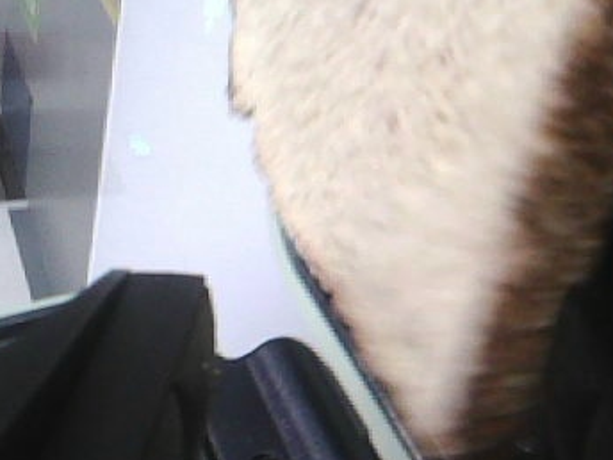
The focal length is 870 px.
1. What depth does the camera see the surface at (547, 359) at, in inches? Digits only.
4.7
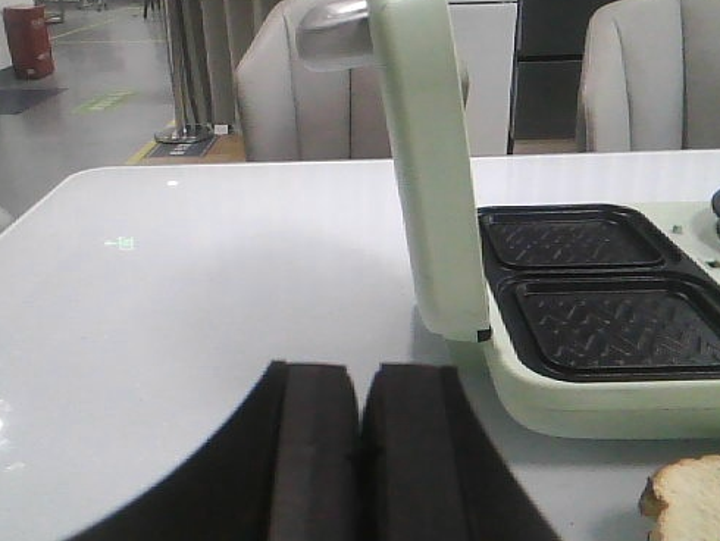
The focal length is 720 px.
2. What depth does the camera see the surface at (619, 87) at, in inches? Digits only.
51.5
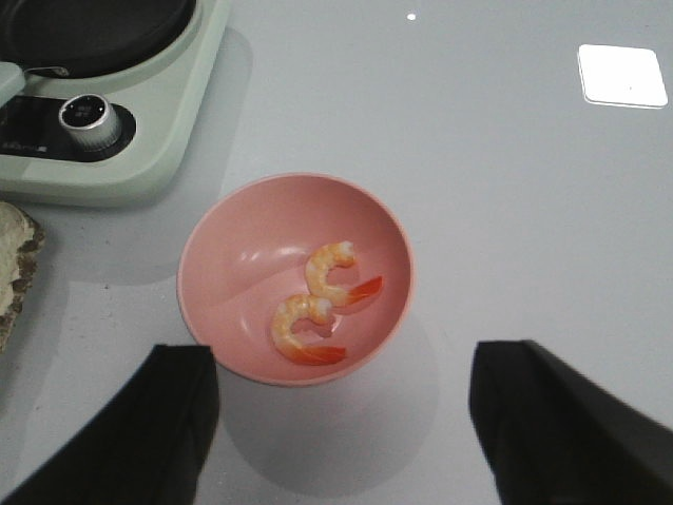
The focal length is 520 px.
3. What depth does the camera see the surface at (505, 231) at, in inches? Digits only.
14.8
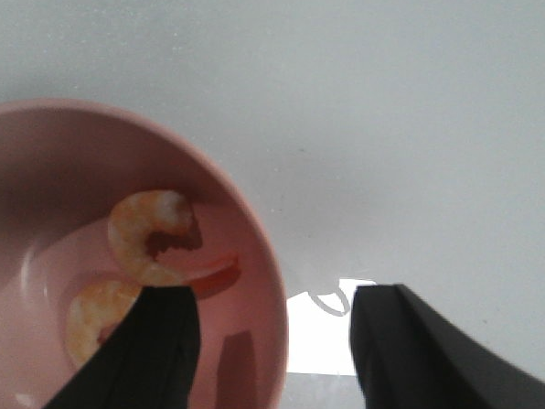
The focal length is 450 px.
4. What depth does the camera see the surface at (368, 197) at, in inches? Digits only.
7.6
